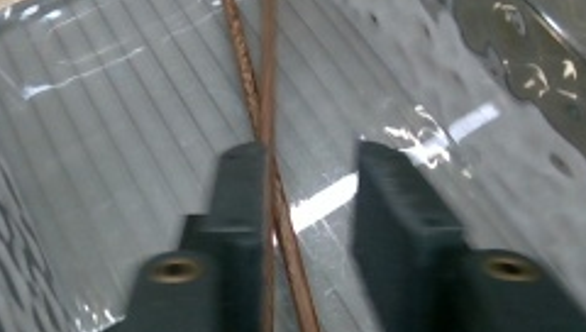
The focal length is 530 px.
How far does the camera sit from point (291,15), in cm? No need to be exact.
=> 23 cm.
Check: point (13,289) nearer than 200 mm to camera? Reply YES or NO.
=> YES.
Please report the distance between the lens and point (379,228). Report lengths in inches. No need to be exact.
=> 4 in.
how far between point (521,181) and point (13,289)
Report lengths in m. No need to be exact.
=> 0.16 m.
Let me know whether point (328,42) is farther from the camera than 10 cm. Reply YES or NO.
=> YES.
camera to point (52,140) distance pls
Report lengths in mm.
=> 199 mm.
